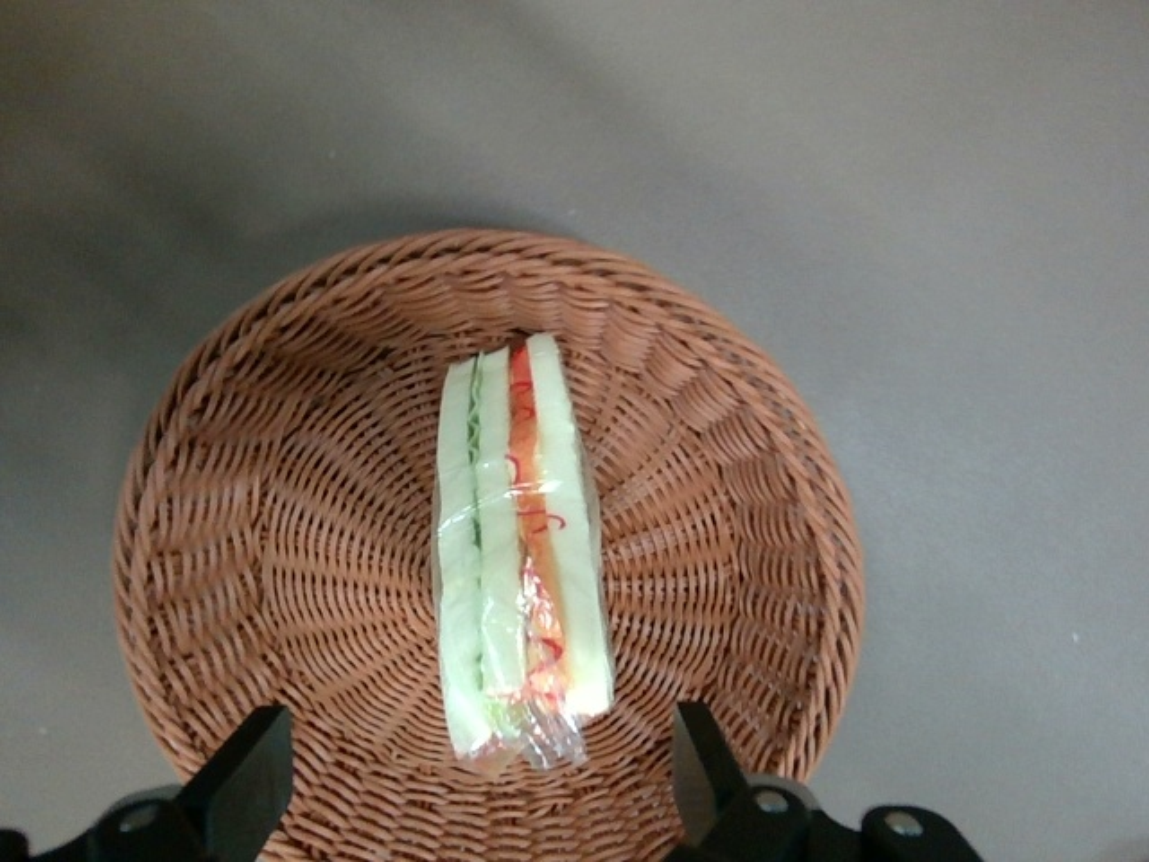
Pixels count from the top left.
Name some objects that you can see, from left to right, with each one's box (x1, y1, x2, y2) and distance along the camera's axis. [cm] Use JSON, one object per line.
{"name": "brown wicker basket", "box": [113, 230, 864, 860], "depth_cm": 29.2}
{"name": "wrapped sandwich", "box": [434, 334, 614, 770], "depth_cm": 20.2}

